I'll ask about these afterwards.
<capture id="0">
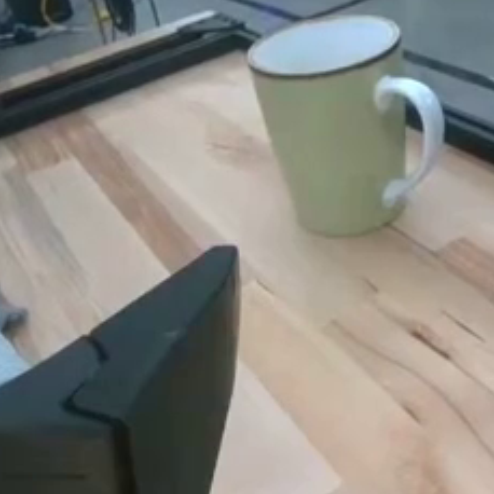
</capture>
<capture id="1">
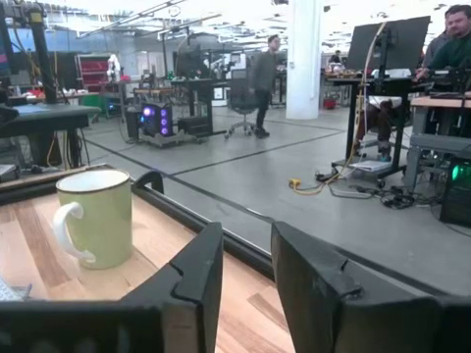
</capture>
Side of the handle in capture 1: left.
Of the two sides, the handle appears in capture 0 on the right.
